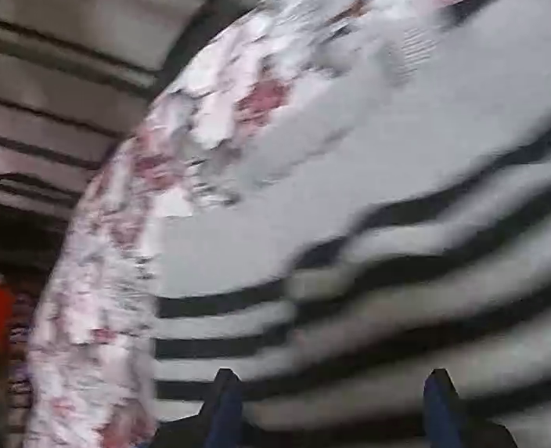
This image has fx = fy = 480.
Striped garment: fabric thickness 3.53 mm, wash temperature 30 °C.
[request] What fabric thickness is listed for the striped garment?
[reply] The listed fabric thickness is 3.53 mm.
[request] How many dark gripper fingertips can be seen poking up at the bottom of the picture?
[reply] Two gripper fingertips are visible at the bottom.
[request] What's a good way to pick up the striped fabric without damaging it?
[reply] Pinch a fold gently and lift slowly.
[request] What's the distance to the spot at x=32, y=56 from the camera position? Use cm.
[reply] Looks like 57.0 centimetres.
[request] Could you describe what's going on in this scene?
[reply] A light grey knit garment with dark stripes lies spread over a surface with a white, pink and red floral pattern. Two dark gripper fingers reach in from the bottom edge, and there are dark lines across a duller area at the upper left. The picture is rather blurry.
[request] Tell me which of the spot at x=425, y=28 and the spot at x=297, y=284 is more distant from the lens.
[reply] The more distant is the spot at x=297, y=284.
